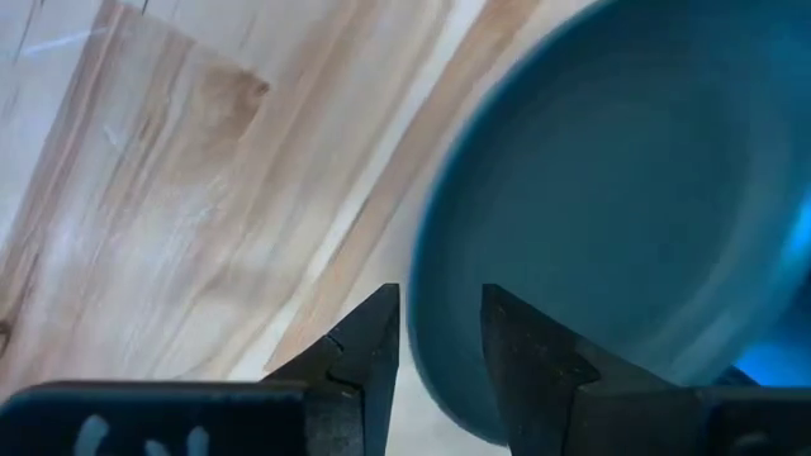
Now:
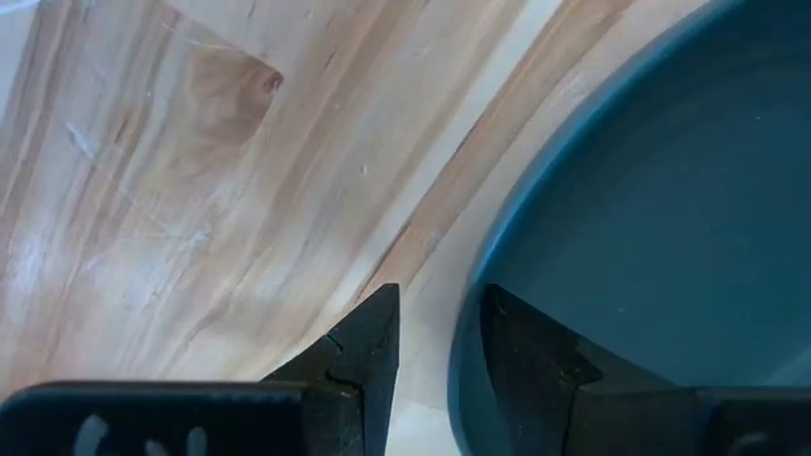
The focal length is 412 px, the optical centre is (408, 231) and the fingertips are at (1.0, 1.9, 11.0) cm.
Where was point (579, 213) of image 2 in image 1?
[499, 185]
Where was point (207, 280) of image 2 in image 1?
[209, 250]
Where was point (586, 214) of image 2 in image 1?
[504, 186]
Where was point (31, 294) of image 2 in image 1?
[63, 269]
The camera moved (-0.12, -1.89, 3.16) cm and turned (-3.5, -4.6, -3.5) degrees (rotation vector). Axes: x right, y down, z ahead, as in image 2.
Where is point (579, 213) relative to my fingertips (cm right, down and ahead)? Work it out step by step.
Match in image 1: (499, 185)
Lens distortion: small
Corrected for the turn = (499, 185) rotated by (3.5, 4.6, 3.5) degrees = (539, 165)
Disparity in y = 165 − 213 = -48 px
Pixels from centre = 165 − 231 = -66 px
Depth = (focal length × move down − pixels from centre × move ahead) / disparity = (412 × (-1.89) − (-66) × 3.16) / (-48) = (-778.68 − (-208.56)) / (-48) = -570.12 / (-48) = 11.9 cm
Right of the camera = (x − centre x) × depth / focal length = (579 − 408) × 11.9 / 412 = 4.9 cm
Down from the camera = (y − centre y) × depth / focal length = (213 − 231) × 11.9 / 412 = -0.5 cm
From the fingertips = (right, down, depth) − fingertips = (4.9, -0.5, 11.9) − (1.0, 1.9, 11.0) = (3.9, -2.4, 0.9) cm
Would the fingertips close on that exact spot? no
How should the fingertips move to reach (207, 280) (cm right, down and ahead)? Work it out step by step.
Match in image 1: (209, 250)
Lens distortion: small
Corrected for the turn = (209, 250) rotated by (3.5, 4.6, 3.5) degrees = (248, 214)
Disparity in y = 214 − 280 = -66 px
Pixels from centre = 214 − 231 = -17 px
Depth = (focal length × move down − pixels from centre × move ahead) / disparity = (412 × (-1.89) − (-17) × 3.16) / (-66) = (-778.68 − (-53.72)) / (-66) = -724.96 / (-66) = 11.0 cm
Right of the camera = (x − centre x) × depth / focal length = (207 − 408) × 11.0 / 412 = -5.4 cm
Down from the camera = (y − centre y) × depth / focal length = (280 − 231) × 11.0 / 412 = 1.3 cm
From the fingertips = (right, down, depth) − fingertips = (-5.4, 1.3, 11.0) − (1.0, 1.9, 11.0) = (-6.4, -0.6, 0.0) cm
Would the fingertips close on that exact spot? no
